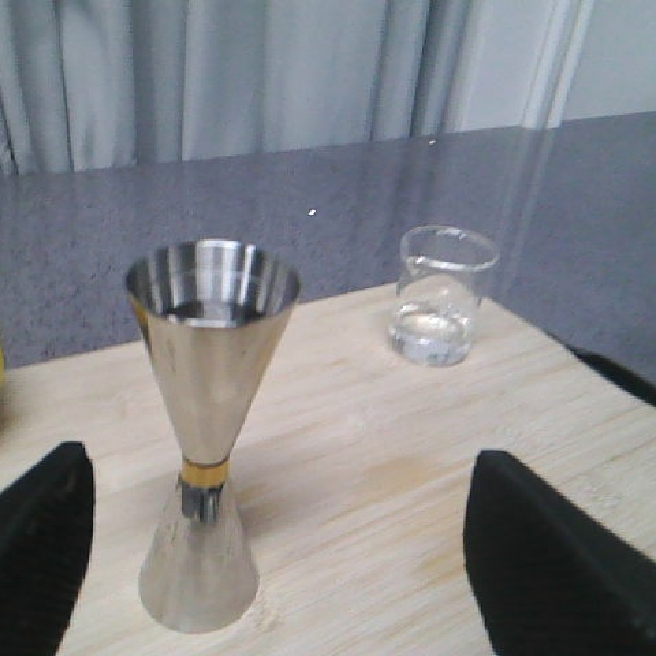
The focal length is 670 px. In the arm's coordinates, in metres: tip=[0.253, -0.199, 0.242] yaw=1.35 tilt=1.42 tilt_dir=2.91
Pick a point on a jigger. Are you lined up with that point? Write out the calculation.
Jigger: at (211, 299)
Going straight down, the gripper lands: below the image
Error right in the image ≈ -0.019 m
Error up in the image ≈ 0.082 m
Image right, in the arm's axes = (cos(yaw), sin(yaw)) = (cos(1.35), sin(1.35)) = (0.219, 0.976)
Image up, in the arm's axes = (-sin(yaw), cos(yaw)) = (-0.976, 0.219)
Move = error right × image right + error up × image up = -0.019 × (0.219, 0.976) + 0.082 × (-0.976, 0.219) = (-0.084, -0.001) m
Target = tip + move = (0.253, -0.199) + (-0.084, -0.001) = (0.169, -0.200) m
Length of the move = √((-0.084)² + (-0.001)²) = 0.084 m
Lined up (within 0.02 m)? 0.084 ≥ 0.02, so no
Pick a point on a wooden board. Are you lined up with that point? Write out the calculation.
Wooden board: at (360, 443)
Going straight down, the gripper lands: below the image
Error right in the image ≈ 0.048 m
Error up in the image ≈ 0.148 m
Image right, in the arm's axes = (cos(yaw), sin(yaw)) = (cos(1.35), sin(1.35)) = (0.219, 0.976)
Image up, in the arm's axes = (-sin(yaw), cos(yaw)) = (-0.976, 0.219)
Move = error right × image right + error up × image up = 0.048 × (0.219, 0.976) + 0.148 × (-0.976, 0.219) = (-0.134, 0.079) m
Target = tip + move = (0.253, -0.199) + (-0.134, 0.079) = (0.119, -0.120) m
Length of the move = √((-0.134)² + 0.079²) = 0.156 m
Lined up (within 0.02 m)? 0.156 ≥ 0.02, so no
